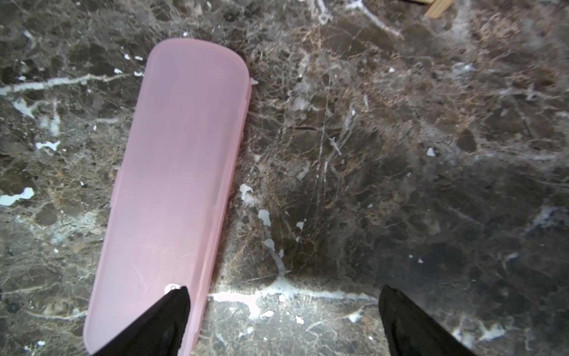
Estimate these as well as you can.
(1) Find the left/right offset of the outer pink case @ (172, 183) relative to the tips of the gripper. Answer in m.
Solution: Estimate: 0.086 m left.
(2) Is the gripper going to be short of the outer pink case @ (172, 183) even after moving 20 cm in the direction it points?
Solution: No
